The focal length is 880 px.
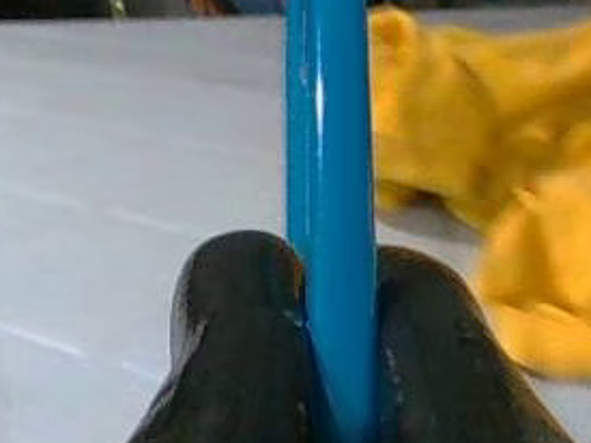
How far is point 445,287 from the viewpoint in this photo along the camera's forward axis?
0.084m

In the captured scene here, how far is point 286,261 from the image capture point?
8.6 centimetres

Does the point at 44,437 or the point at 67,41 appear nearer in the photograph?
the point at 44,437

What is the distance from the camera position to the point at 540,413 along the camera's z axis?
2.75 inches

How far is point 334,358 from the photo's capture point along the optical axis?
0.076m

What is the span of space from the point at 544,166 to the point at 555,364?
12.4cm

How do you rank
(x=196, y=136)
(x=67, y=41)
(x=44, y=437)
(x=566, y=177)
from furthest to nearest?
(x=67, y=41), (x=196, y=136), (x=566, y=177), (x=44, y=437)

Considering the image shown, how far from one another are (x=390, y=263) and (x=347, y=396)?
0.73 inches

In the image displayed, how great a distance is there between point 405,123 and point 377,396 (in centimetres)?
33.0

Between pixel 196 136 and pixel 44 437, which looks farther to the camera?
pixel 196 136

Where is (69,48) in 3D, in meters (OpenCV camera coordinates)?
(-0.213, -0.163, 0.821)

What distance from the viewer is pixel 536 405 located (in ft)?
0.231

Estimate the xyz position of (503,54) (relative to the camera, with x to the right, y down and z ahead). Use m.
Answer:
(0.096, -0.077, 0.408)

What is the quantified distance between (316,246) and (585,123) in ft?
1.147

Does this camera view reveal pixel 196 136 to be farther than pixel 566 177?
Yes

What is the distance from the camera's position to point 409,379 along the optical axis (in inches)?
2.80

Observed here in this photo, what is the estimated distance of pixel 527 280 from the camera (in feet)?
1.114

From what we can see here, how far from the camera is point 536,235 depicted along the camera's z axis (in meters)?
0.340

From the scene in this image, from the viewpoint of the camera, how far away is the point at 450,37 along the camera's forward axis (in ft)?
1.357

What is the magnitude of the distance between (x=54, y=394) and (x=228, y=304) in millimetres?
242

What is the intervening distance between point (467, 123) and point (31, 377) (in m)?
0.217

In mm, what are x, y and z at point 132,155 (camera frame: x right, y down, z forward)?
(-99, -39, 526)

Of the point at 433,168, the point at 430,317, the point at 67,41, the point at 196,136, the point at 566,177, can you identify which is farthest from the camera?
the point at 67,41
